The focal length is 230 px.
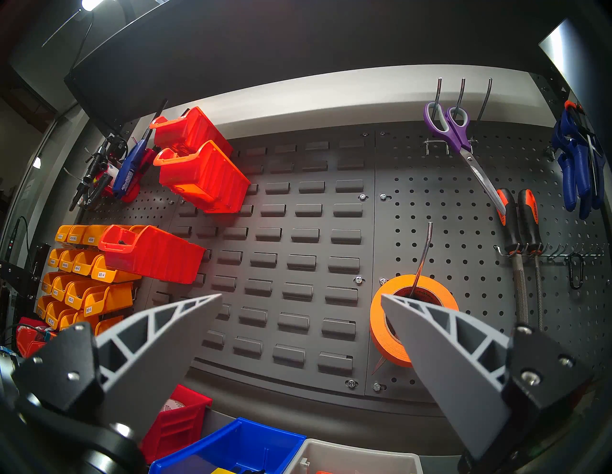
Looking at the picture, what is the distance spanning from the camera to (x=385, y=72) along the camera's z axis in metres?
0.67

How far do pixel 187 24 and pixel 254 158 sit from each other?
37.0 cm

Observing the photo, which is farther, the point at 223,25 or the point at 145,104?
the point at 145,104

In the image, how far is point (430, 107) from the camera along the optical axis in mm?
341

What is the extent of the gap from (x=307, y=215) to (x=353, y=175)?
119mm

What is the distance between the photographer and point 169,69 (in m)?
0.57

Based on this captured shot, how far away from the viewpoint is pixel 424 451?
0.828ft

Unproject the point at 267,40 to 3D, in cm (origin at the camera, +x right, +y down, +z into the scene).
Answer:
(-8.2, -46.0, 48.9)

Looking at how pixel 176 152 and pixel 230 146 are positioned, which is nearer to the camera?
pixel 176 152

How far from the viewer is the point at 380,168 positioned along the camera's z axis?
431 millimetres

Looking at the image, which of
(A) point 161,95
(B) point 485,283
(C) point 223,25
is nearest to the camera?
(B) point 485,283

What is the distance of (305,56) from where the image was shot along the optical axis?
0.52 m

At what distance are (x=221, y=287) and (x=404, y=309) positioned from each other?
0.40 meters

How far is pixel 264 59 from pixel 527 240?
2.199ft

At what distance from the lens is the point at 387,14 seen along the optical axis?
396mm

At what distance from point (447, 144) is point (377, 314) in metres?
0.34

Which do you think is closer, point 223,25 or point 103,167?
point 223,25

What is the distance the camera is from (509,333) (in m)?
0.28

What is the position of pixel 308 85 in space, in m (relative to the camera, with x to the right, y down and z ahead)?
(0.021, -0.502, 0.739)

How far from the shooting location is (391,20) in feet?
1.33

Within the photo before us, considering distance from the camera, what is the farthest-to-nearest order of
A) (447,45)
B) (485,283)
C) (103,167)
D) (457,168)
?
(103,167), (447,45), (457,168), (485,283)

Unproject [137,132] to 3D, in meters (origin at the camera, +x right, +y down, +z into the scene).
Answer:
(-0.680, -0.425, 0.867)

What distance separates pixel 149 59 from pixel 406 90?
28.95 inches
